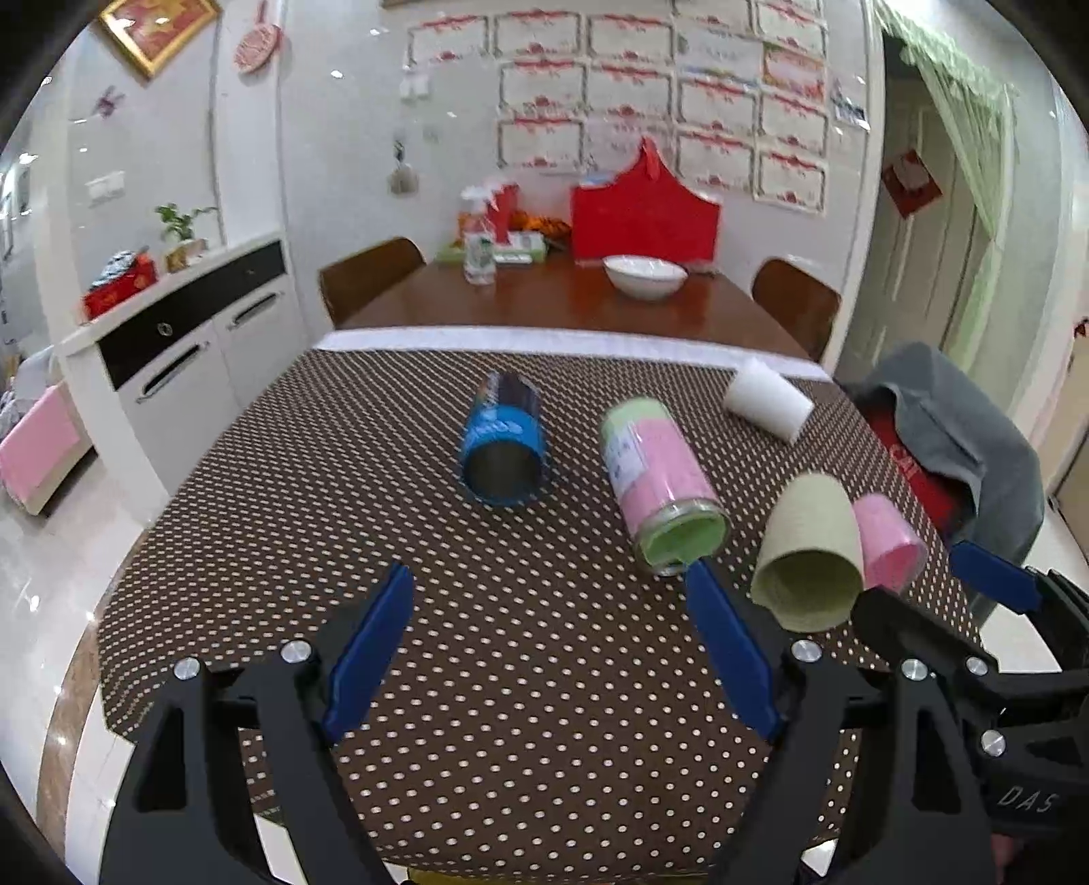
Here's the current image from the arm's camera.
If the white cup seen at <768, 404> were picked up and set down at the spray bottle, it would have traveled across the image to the left.
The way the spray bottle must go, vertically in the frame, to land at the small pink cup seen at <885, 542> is down.
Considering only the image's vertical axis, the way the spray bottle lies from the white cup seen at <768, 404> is up.
